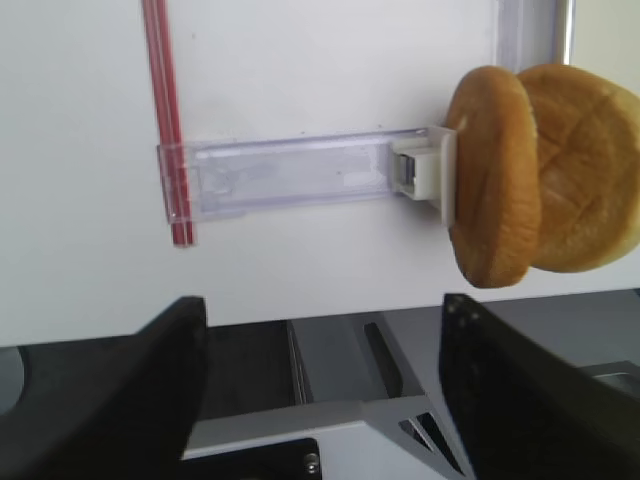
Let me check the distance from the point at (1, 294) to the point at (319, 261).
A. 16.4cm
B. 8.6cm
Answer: A
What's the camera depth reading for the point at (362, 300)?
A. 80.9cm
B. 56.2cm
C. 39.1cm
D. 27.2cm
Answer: D
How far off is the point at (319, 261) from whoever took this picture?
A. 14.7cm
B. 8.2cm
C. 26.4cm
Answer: C
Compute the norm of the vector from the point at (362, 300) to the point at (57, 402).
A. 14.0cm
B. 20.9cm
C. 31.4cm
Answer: B
